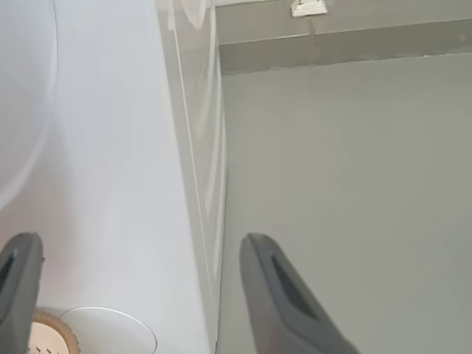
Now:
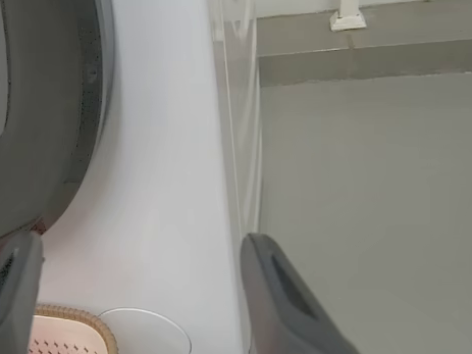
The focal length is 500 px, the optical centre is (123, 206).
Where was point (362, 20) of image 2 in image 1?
[323, 6]
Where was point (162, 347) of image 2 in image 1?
[127, 344]
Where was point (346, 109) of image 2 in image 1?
[309, 96]
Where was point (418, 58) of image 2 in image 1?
[378, 43]
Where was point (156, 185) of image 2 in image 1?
[111, 179]
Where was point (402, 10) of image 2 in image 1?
out of view
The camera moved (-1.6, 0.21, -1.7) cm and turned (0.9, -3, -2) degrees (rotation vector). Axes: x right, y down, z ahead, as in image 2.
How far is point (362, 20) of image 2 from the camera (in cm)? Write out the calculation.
Match in image 1: (323, 6)
Lens distortion: small
Corrected for the turn = (323, 6) rotated by (-0.9, 3, 2) degrees = (360, 18)
Disparity in x = 360 - 362 = -2 px, too small to triangulate
Estimated depth ≈ 117.3 cm
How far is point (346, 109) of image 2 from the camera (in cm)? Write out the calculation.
Match in image 1: (309, 96)
Lens distortion: small
Corrected for the turn = (309, 96) rotated by (-0.9, 3, 2) degrees = (342, 109)
Disparity in x = 342 - 346 = -4 px, too small to triangulate
Estimated depth ≈ 103.6 cm
